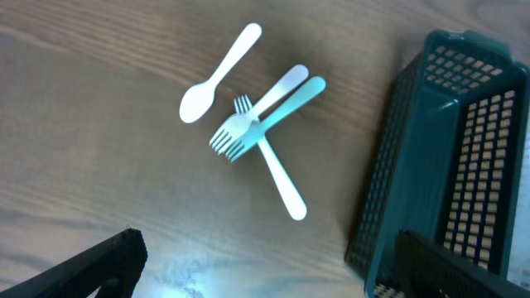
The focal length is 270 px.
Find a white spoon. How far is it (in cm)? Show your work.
Position in the image: (197, 99)
Opposite edges: (181, 119), (259, 26)
Size in the image = √((259 - 181)² + (119 - 26)²) = 121 px
Physical size ≈ 15.9 cm
Distance from the camera = focal length · physical size / size in the image = 270 · 15.9 / 121 = 35.5 cm
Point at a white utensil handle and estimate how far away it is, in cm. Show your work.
Position in the image: (293, 201)
Opposite edges: (262, 138), (302, 219)
Size in the image = √((302 - 262)² + (219 - 138)²) = 90 px
Physical size ≈ 10.7 cm
Distance from the camera = focal length · physical size / size in the image = 270 · 10.7 / 90 = 32.1 cm
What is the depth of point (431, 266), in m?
0.075
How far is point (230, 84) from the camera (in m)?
0.338
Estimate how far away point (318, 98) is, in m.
0.349
